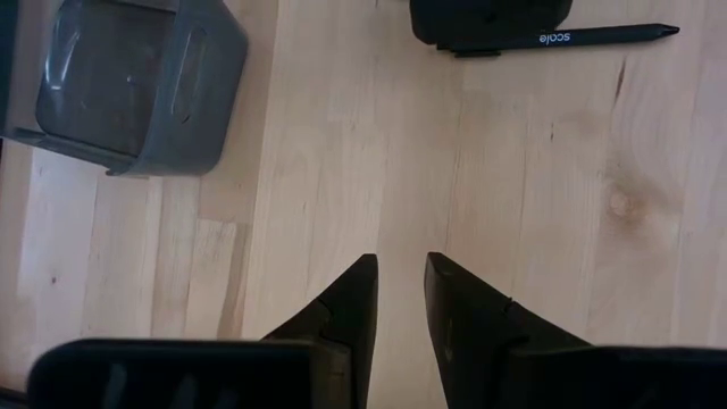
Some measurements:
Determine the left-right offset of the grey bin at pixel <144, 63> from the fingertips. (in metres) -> 0.187 metres left to line up with the grey bin at pixel <144, 63>.
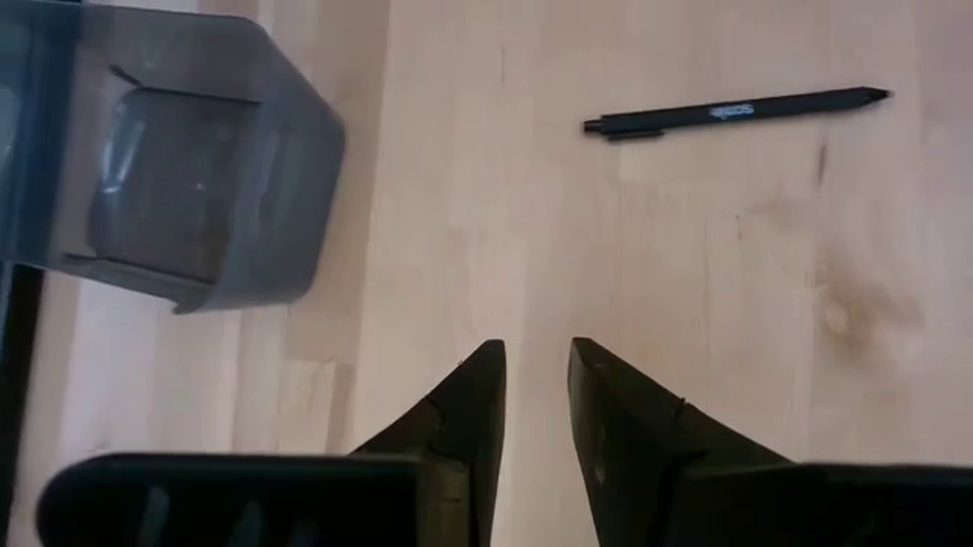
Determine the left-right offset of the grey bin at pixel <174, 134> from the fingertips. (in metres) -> 0.224 metres left to line up with the grey bin at pixel <174, 134>.
